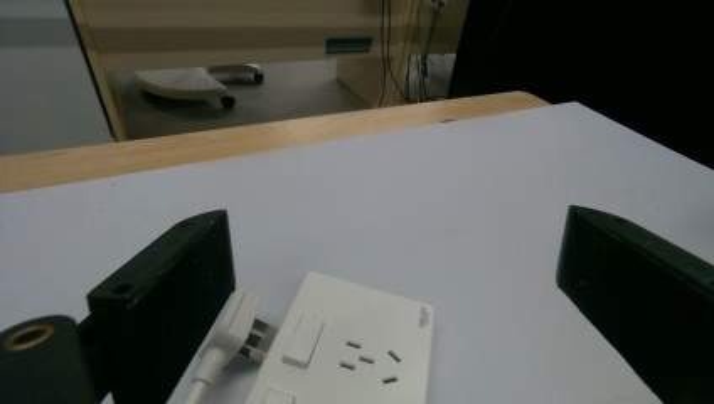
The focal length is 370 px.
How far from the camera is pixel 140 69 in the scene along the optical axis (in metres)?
1.21

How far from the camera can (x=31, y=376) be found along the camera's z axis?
4.7 cm

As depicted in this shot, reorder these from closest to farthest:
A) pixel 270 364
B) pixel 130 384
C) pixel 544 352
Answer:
pixel 130 384 < pixel 270 364 < pixel 544 352

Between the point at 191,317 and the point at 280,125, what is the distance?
421 mm

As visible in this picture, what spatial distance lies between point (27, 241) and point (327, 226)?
21.4 centimetres

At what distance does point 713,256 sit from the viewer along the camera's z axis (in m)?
0.34

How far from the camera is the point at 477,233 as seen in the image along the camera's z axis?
0.33 m

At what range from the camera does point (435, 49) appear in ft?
5.81

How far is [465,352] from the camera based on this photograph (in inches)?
9.14

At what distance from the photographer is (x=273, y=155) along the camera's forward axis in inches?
15.00

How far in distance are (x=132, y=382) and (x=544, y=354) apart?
0.25m

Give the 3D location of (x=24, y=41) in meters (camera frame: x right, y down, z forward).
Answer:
(-0.900, -0.435, 0.986)

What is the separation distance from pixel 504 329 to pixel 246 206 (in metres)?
0.22

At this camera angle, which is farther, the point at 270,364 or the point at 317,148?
the point at 317,148

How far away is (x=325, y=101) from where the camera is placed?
1.94m

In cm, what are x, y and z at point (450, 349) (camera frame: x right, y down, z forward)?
(6.1, 9.5, 23.3)

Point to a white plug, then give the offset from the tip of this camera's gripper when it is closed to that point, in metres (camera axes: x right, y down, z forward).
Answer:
(234, 330), offset (-0.073, 0.061, 0.076)

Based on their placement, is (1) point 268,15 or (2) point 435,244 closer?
(2) point 435,244
